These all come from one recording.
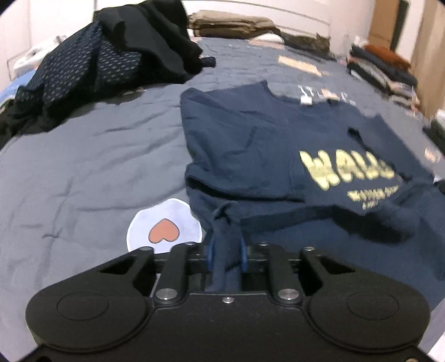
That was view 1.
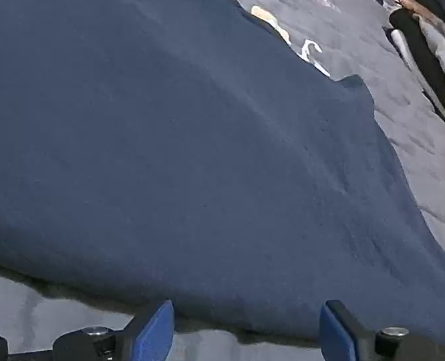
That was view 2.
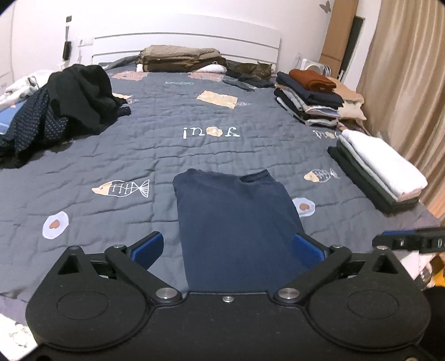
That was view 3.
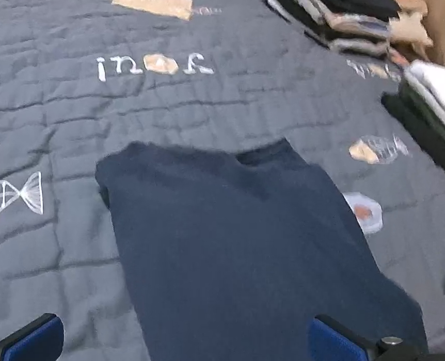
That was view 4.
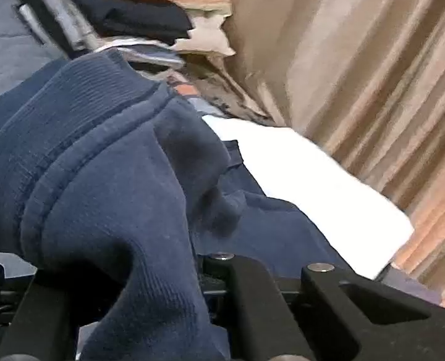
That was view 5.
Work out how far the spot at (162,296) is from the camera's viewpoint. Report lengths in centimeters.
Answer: I'd estimate 8.6 centimetres.
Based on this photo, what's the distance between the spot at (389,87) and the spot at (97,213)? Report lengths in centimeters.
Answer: Somewhere around 152.5 centimetres.
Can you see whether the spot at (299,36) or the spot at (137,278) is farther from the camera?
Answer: I think the spot at (299,36).
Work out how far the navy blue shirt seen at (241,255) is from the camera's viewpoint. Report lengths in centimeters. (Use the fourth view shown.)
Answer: It's 32.6 centimetres away.
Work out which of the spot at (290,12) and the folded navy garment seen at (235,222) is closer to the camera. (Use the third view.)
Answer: The folded navy garment seen at (235,222) is nearer the lens.
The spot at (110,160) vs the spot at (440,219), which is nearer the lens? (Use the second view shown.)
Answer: The nearer one is the spot at (110,160).
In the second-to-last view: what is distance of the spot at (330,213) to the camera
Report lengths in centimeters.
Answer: Approximately 38.5 centimetres.
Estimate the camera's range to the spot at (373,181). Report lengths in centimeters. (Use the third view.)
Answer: Maybe 53.9 centimetres.
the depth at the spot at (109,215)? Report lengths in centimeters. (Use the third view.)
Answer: Around 36.6 centimetres.
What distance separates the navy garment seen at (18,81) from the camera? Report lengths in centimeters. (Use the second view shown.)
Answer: Roughly 20.0 centimetres from the viewpoint.
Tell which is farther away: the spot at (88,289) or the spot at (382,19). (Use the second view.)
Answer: That would be the spot at (382,19).
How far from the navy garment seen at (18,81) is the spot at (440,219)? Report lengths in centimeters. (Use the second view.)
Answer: Around 45.8 centimetres, point to point.
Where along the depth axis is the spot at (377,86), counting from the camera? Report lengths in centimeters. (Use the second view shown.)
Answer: Maybe 67.6 centimetres.
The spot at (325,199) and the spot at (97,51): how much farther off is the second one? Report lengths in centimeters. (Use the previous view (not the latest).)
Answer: Something like 22.0 centimetres.
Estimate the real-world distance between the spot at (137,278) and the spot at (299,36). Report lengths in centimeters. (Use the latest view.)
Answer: Estimated: 164.5 centimetres.
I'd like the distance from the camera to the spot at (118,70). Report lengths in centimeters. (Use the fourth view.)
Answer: 57.8 centimetres, roughly.
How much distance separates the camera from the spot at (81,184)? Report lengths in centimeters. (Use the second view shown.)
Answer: Its depth is about 19.5 centimetres.
